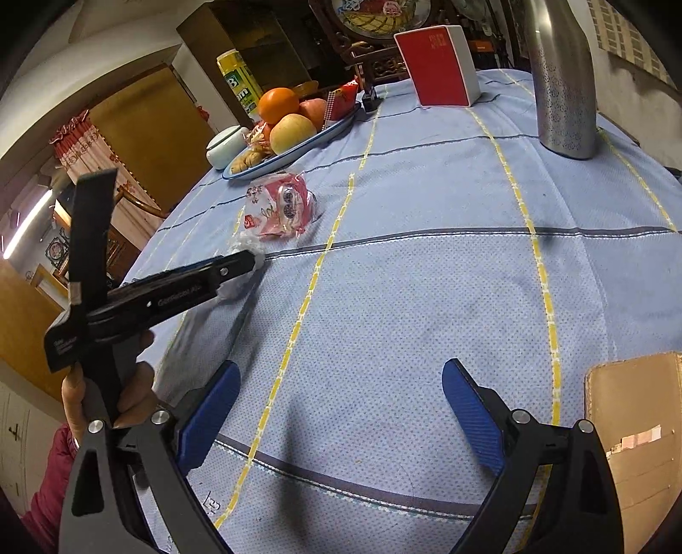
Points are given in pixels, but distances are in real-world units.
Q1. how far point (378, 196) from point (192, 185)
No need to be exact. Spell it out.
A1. two hundred thirty-three centimetres

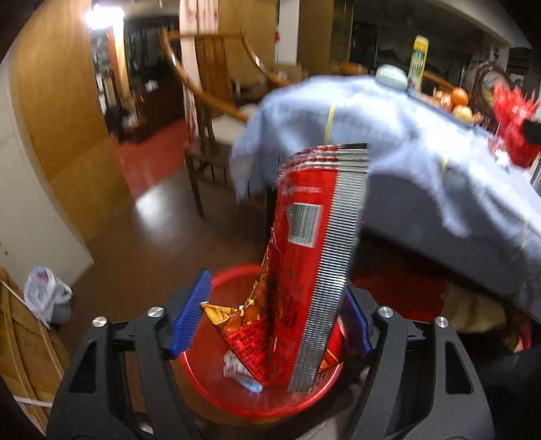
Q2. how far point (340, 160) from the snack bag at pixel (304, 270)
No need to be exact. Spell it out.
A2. four centimetres

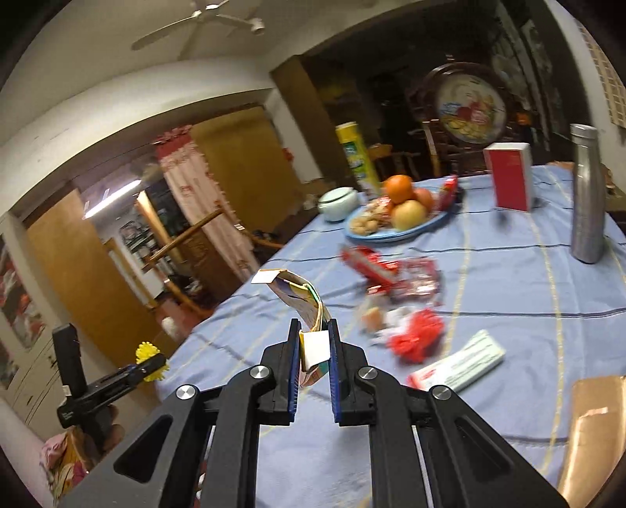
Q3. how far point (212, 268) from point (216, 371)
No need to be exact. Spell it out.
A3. ninety-three centimetres

